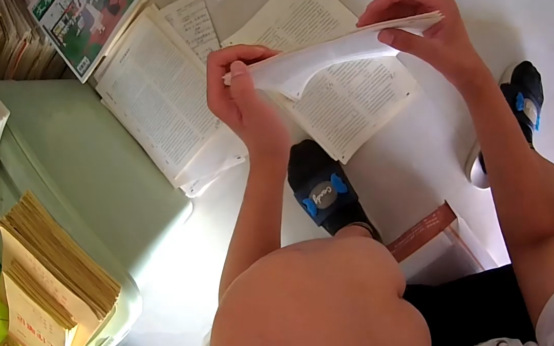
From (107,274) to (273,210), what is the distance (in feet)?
0.765

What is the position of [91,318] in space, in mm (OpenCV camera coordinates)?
(-239, 182, 317)

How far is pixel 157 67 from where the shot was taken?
0.597 meters

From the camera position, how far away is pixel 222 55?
0.284 metres

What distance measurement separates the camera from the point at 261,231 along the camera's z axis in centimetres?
37.7

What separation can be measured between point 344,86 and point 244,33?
215 millimetres

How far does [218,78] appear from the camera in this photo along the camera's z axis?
0.953ft

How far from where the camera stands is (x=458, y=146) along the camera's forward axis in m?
0.560

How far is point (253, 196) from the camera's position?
1.200ft

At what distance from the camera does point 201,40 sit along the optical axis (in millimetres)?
570

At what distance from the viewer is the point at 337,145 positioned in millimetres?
576

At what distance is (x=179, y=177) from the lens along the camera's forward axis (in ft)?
2.168

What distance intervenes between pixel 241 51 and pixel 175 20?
1.275 feet

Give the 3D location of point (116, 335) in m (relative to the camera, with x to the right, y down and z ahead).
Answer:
(-0.269, 0.263, 0.418)

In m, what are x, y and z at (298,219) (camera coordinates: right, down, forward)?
(0.047, 0.102, 0.681)
